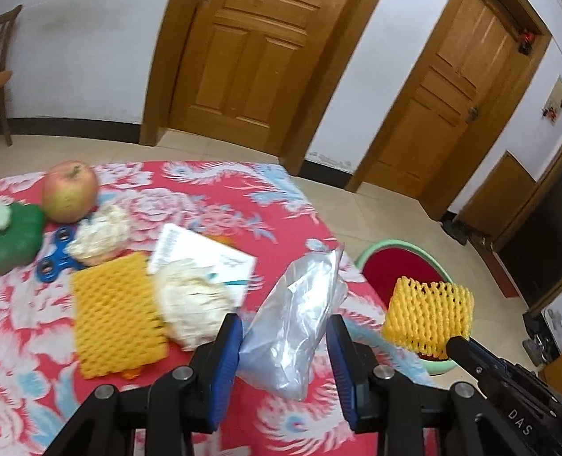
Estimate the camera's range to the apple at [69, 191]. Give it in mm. 211 mm.
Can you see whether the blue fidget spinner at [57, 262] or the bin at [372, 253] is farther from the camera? The bin.
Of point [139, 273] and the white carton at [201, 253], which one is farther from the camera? The white carton at [201, 253].
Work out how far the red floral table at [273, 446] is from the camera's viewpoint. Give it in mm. 159 mm.
